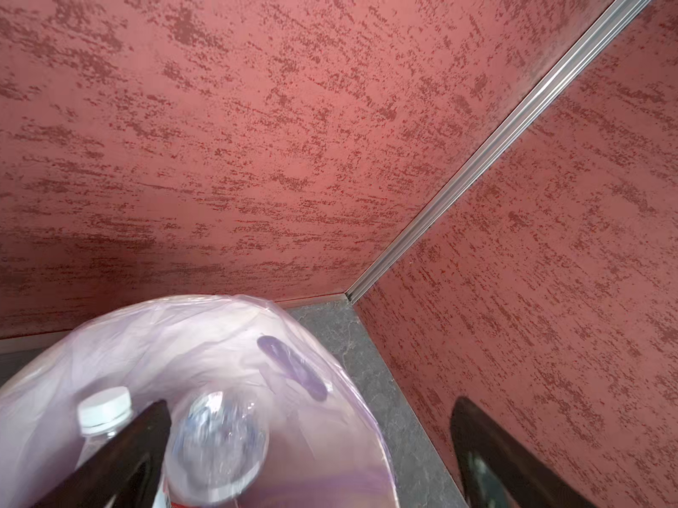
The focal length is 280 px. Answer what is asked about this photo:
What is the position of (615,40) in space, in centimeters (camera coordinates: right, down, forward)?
(48.5, -35.3, 55.8)

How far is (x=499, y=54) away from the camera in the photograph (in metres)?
0.465

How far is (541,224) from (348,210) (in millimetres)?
397

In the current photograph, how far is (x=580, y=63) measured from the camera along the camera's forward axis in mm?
579

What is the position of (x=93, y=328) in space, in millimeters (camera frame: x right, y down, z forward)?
(-155, 44, 166)

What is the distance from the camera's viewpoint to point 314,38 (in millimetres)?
285

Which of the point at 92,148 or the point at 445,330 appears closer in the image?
the point at 92,148

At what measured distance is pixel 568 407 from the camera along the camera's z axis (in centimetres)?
60.1

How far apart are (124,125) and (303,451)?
1.142 feet

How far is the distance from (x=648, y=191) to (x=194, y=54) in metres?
0.711

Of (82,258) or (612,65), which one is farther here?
(612,65)

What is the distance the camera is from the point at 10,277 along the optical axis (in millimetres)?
295

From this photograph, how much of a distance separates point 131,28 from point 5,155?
151mm

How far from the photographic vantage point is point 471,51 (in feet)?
1.389

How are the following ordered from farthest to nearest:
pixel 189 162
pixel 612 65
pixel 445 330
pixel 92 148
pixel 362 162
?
1. pixel 445 330
2. pixel 612 65
3. pixel 362 162
4. pixel 189 162
5. pixel 92 148

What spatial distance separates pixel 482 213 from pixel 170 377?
2.249 ft

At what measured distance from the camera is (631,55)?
547 mm

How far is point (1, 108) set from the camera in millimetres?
194

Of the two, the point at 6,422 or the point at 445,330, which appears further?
the point at 445,330

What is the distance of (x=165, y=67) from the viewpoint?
23.3cm

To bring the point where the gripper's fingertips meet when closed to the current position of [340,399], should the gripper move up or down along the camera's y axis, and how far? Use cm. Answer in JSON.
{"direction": "down", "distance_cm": 7.7}

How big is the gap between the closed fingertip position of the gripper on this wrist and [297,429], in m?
0.243

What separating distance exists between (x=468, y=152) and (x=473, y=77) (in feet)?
0.691

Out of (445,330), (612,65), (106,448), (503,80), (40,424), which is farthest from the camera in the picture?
(445,330)

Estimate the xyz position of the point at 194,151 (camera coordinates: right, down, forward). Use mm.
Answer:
(-162, -107, 303)

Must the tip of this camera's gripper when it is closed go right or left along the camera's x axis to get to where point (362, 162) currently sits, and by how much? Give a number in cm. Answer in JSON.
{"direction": "right", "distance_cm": 4.6}

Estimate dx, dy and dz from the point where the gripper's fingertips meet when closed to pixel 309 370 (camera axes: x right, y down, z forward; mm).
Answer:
(-20, 58, 189)
